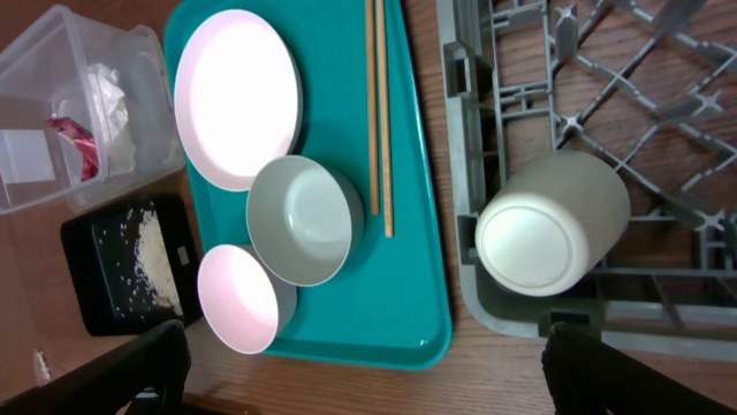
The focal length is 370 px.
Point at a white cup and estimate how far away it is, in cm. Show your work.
Location: (554, 219)
Endpoints: (510, 180), (594, 265)
Size in pixels = sqrt((594 - 510)^2 + (265 - 180)^2) = 120 px
True size ≈ 5.9 cm
Distance from the camera = focal length * true size / size in pixels = 370 * 5.9 / 120 = 18.2 cm
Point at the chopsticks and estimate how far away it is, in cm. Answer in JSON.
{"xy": [384, 127], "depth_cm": 32.8}
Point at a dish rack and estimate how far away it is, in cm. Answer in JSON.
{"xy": [470, 150], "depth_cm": 21.3}
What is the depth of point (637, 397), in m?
0.06
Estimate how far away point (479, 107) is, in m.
0.23
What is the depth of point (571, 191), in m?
0.18
